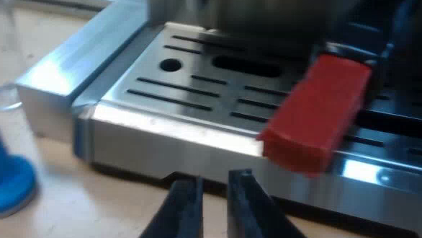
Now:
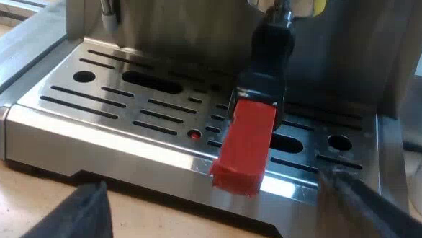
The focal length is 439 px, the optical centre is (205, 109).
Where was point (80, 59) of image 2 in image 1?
[164, 46]
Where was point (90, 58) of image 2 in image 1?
[175, 44]
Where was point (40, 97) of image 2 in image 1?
[126, 91]
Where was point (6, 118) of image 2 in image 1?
[91, 117]
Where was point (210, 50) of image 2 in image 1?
[314, 23]
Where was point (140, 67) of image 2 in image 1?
[231, 50]
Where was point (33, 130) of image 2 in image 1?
[120, 128]
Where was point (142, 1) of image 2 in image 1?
out of view
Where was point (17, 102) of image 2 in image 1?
[102, 99]
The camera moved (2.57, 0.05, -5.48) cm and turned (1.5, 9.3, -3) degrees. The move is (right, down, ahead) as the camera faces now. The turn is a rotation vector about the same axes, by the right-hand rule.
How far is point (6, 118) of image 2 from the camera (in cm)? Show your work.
Same point in image 1: (91, 117)
Lens distortion: small
With the camera's turn undone = (91, 117) rotated by (-1.5, -9.3, 3) degrees = (10, 121)
Disparity in x = 10 - 6 = 4 px, too small to triangulate
Depth by eye ≈ 33.7 cm
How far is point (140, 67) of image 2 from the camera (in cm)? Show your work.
Same point in image 1: (231, 50)
Lens distortion: small
With the camera's turn undone = (231, 50) rotated by (-1.5, -9.3, 3) degrees = (162, 61)
Disparity in x = 162 - 140 = 22 px
Pixels from centre = 162 - 205 = -43 px
Depth = (focal length · move right - pixels from centre · move ahead) / disparity = (439 · 2.57 - (-43) · (-5.48)) / 22 = (1128.23 - 235.64) / 22 = 892.59 / 22 = 40.6 cm
